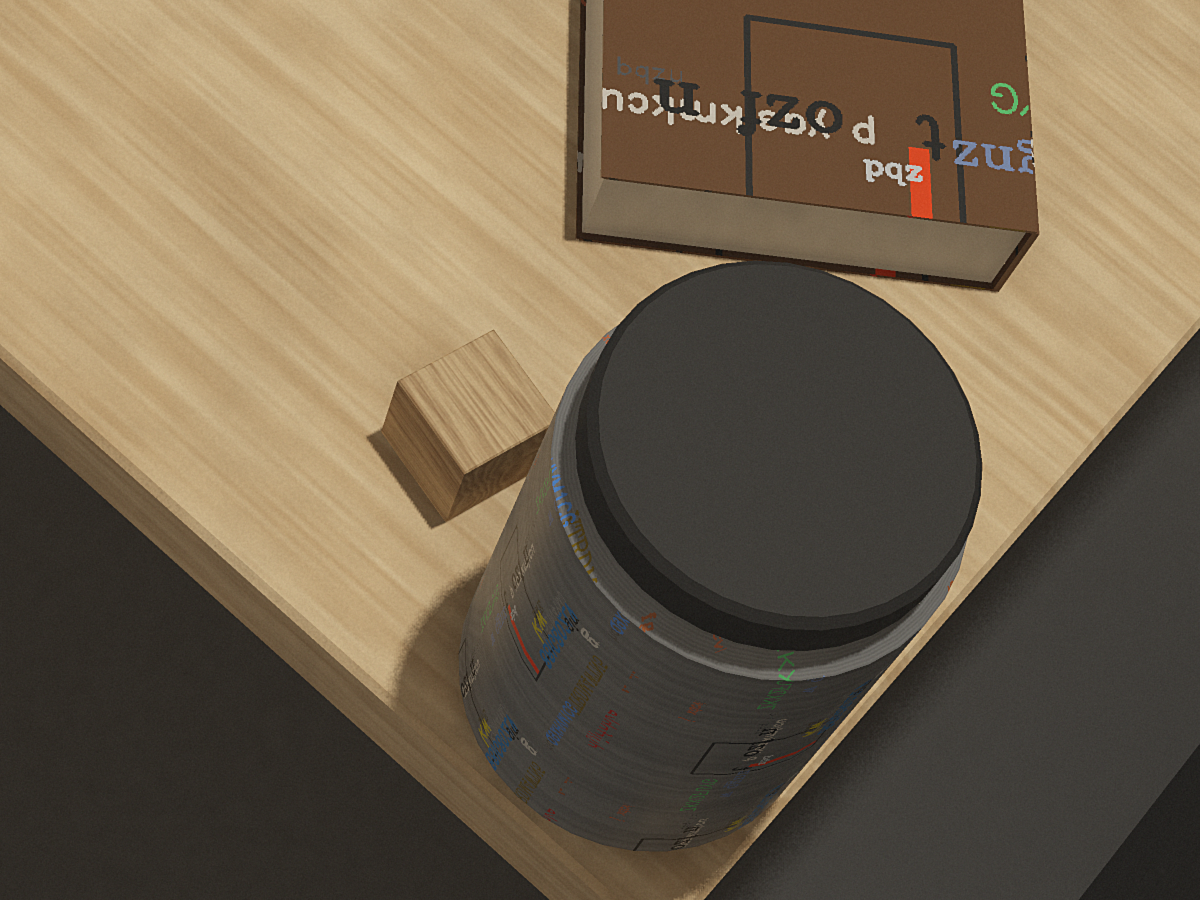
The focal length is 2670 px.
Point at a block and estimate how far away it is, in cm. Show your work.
Location: (467, 424)
Endpoints: (407, 467), (530, 379)
Size in pixels = sqrt((530 - 407)**2 + (467 - 379)**2) = 151 px
True size ~ 3.9 cm
Distance from the camera = focal length * true size / size in pixels = 2670 * 3.9 / 151 = 69.0 cm
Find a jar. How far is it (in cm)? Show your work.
Location: (717, 553)
Endpoints: (551, 420), (868, 689)
Size in pixels = sqrt((868 - 551)**2 + (689 - 420)**2) = 416 px
True size ~ 8.7 cm
Distance from the camera = focal length * true size / size in pixels = 2670 * 8.7 / 416 = 55.8 cm
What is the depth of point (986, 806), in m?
1.645
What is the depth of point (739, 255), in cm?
71.6
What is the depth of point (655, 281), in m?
0.708
